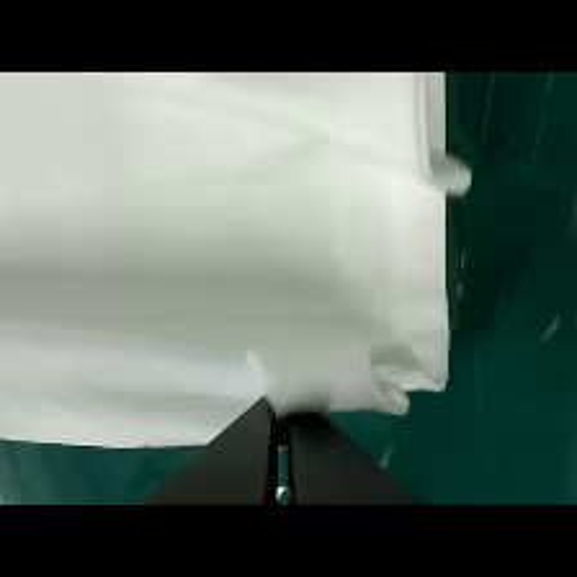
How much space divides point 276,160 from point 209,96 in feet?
0.113

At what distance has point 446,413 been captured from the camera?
26.9 cm

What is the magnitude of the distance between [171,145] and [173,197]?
0.066 ft

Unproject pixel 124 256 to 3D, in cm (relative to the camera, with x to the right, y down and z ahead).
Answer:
(-5.3, -2.7, 25.1)

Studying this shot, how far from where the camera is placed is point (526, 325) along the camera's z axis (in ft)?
0.836

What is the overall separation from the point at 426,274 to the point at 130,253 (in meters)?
0.123

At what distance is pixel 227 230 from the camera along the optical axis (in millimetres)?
238

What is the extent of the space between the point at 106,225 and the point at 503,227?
6.42 inches

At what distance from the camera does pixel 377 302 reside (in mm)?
239

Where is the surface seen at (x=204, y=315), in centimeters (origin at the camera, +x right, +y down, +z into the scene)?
(-2.0, -0.2, 25.3)

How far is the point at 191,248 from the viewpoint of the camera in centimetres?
24.4

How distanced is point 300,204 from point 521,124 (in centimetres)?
8.8

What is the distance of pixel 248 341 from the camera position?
25.2 cm

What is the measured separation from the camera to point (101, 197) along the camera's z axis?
0.245m

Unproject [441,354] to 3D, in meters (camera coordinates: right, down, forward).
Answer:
(0.082, 0.014, 0.254)

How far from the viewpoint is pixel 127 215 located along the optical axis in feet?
0.803

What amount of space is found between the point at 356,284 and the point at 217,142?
0.078 metres

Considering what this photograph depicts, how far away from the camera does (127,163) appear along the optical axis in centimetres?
23.8
